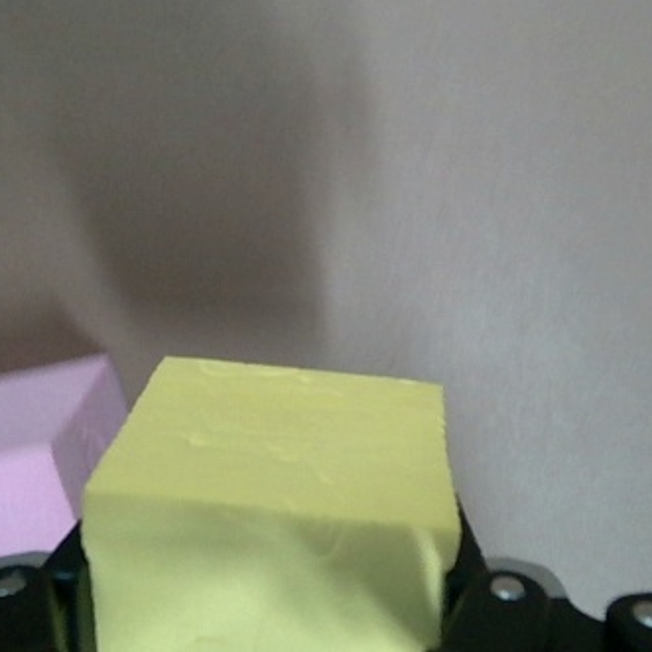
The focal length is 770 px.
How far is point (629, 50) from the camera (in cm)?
24.8
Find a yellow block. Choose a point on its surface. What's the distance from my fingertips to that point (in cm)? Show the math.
Where the fingertips would meet: pixel (281, 539), depth ≈ 16.4 cm
Yellow block: pixel (272, 519), depth ≈ 11.9 cm
Forward = object depth − fingertip depth = 11.9 − 16.4 = -4.5 cm
Right of the fingertips ≈ 0.1 cm
Down from the fingertips ≈ -2.0 cm
Distance = √(forward² + right² + down²) = √((-4.5)² + 0.1² + (-2.0)²) = 4.9 cm
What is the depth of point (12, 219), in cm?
26.1
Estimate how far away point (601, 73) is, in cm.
24.9
